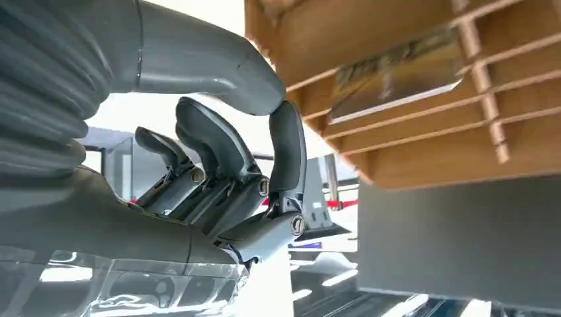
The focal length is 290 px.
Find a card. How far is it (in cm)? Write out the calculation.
Location: (397, 75)
Edges: (333, 92), (458, 54)
Apparent size = √((458 - 333)² + (92 - 54)²) = 131 px
Physical size ≈ 5.4 cm
Depth = focal length × physical size / apparent size = 290 × 5.4 / 131 = 12.0 cm
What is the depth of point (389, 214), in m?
0.316
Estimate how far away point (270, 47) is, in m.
0.179
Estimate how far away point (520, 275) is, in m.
0.228
